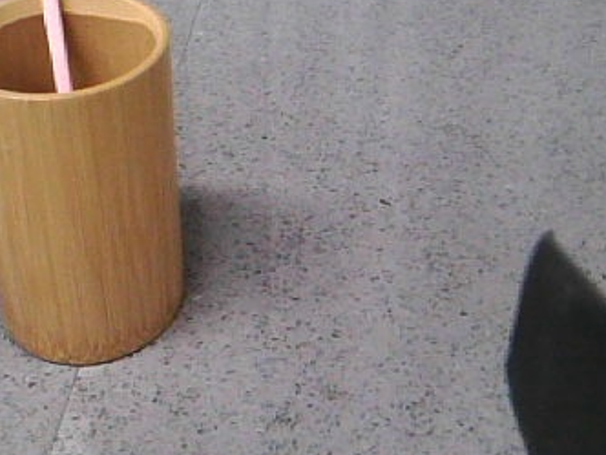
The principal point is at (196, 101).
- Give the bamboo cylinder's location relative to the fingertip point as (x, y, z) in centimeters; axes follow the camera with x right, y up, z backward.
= (-4.5, 0.9, -19.4)
